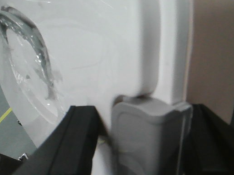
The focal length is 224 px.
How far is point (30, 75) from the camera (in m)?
0.224
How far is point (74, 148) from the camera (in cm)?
7.6
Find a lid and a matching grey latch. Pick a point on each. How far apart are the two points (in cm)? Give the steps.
Lid: at (88, 35), depth ≈ 10.7 cm
Matching grey latch: at (148, 134), depth ≈ 8.4 cm
Offset in the image plane ≈ 4.8 cm
Depth offset = 10.7 - 8.4 = 2.3 cm
Straight-line distance = √(offset in the image plane² + depth offset²) = √(4.8² + 2.3²) = 5.3 cm
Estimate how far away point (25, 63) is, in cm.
21.5
